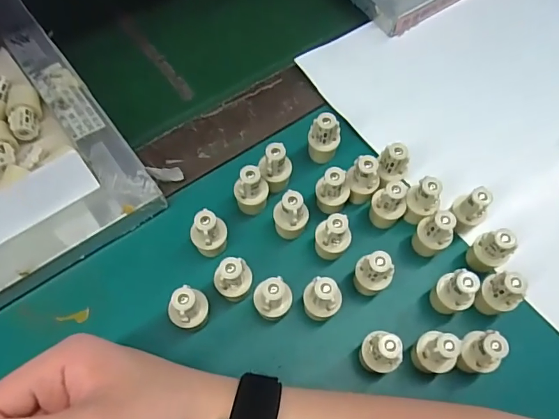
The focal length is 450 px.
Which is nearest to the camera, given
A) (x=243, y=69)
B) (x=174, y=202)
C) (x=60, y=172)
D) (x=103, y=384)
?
(x=103, y=384)

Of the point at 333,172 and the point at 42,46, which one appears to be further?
the point at 42,46

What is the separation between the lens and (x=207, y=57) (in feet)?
1.388

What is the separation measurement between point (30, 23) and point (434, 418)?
419 millimetres

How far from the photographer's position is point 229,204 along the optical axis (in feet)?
1.080

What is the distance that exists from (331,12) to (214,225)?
26.5cm

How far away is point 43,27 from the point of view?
384 mm

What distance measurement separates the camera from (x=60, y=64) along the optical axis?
360 mm

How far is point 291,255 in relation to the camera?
31.7cm

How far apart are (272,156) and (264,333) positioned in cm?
11.8

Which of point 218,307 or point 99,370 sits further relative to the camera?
point 218,307

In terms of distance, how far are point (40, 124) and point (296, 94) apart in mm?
203

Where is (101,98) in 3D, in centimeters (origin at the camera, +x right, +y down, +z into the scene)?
(-14.2, -8.9, 36.0)

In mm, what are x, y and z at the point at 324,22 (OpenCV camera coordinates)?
(44, -180, 429)

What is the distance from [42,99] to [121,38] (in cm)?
10.6

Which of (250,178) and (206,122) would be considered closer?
(250,178)

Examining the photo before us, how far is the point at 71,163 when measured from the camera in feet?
0.974

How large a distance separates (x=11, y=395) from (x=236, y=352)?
12.5 cm

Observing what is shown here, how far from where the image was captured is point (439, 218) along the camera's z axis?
0.938 feet

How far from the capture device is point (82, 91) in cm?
34.9

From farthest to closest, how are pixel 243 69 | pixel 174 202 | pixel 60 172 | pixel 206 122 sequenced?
pixel 243 69 > pixel 206 122 > pixel 174 202 > pixel 60 172

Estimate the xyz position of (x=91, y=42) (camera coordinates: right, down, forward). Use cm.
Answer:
(-16.7, -14.9, 40.1)

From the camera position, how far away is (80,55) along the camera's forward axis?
384mm
